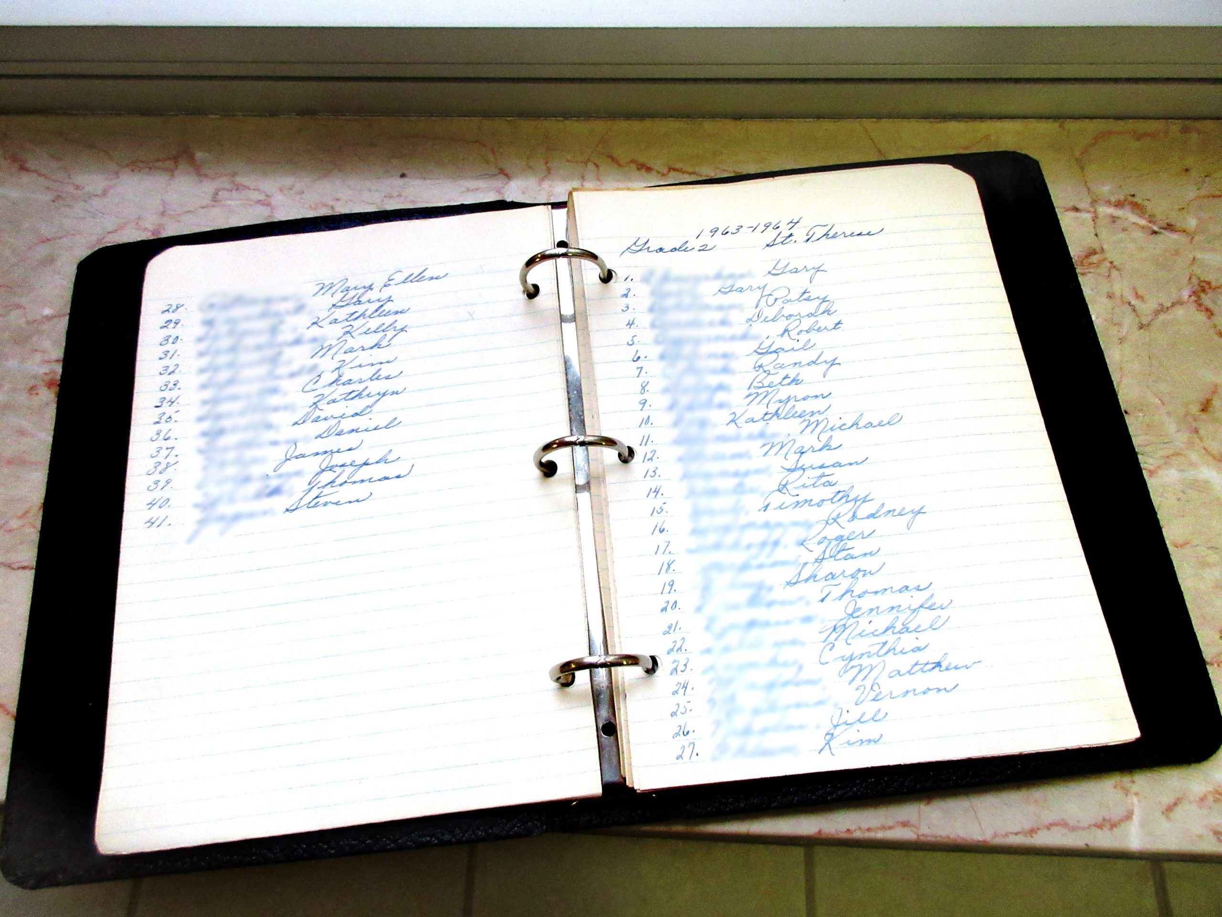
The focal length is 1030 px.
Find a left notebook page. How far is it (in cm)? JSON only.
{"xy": [346, 539], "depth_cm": 31.3}
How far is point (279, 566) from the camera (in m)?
0.311
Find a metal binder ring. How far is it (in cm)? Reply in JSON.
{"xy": [599, 663], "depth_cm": 28.7}
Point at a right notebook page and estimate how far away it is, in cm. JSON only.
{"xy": [832, 483], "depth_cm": 31.9}
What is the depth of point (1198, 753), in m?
0.299
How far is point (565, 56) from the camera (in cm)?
38.4
